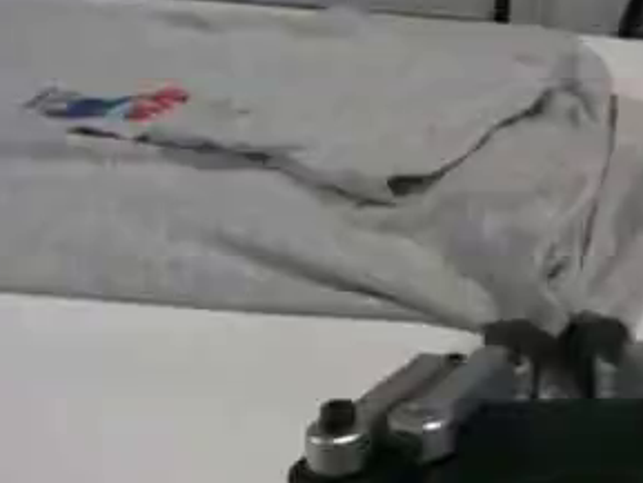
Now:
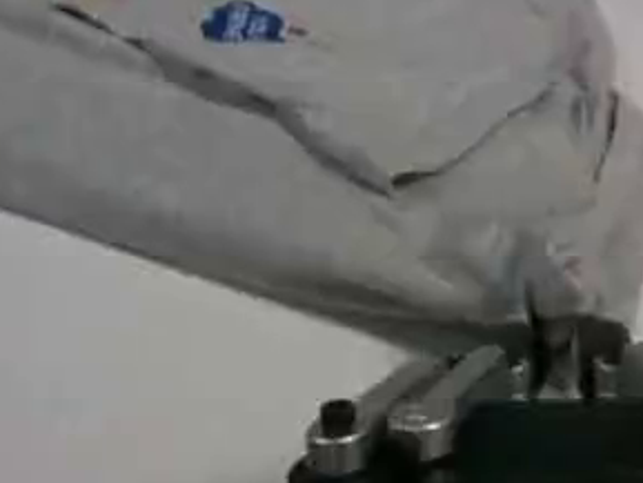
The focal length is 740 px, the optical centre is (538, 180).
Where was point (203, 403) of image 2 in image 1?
out of view
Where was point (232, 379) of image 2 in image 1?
out of view
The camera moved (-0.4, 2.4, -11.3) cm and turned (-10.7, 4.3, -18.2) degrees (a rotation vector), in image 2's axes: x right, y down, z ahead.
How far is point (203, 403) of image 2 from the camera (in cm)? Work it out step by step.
Match in image 1: out of view, so can't triangulate
Estimated depth ≈ 20.2 cm
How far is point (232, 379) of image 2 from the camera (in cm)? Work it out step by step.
Match in image 1: out of view, so can't triangulate
Estimated depth ≈ 21.1 cm
